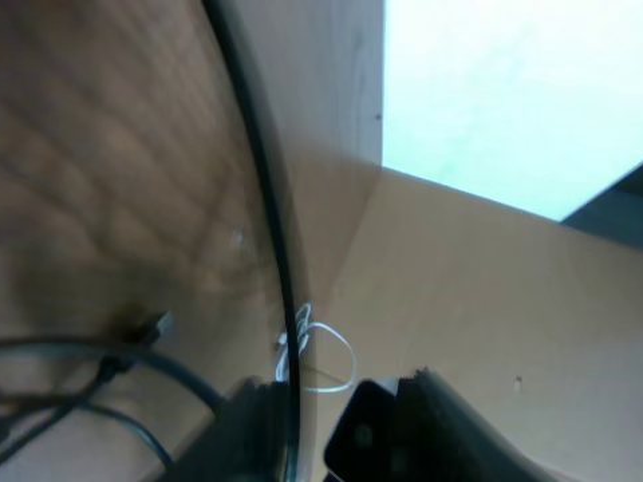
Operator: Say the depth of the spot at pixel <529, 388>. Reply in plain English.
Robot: From the lens, the spot at pixel <529, 388> is about 29.4 inches away.
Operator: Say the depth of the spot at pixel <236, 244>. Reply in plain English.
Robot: From the lens, the spot at pixel <236, 244> is about 12.4 inches away.
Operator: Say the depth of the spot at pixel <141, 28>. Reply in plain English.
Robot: From the lens, the spot at pixel <141, 28> is about 6.2 inches away.
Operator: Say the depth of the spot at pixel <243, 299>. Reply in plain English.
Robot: From the lens, the spot at pixel <243, 299> is about 14.6 inches away.
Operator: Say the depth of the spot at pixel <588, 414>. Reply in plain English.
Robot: From the lens, the spot at pixel <588, 414> is about 28.5 inches away.
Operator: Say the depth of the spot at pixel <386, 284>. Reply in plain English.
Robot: From the lens, the spot at pixel <386, 284> is about 32.6 inches away.
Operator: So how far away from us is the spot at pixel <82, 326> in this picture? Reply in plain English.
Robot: From the look of it, the spot at pixel <82, 326> is 7.3 inches from the camera.
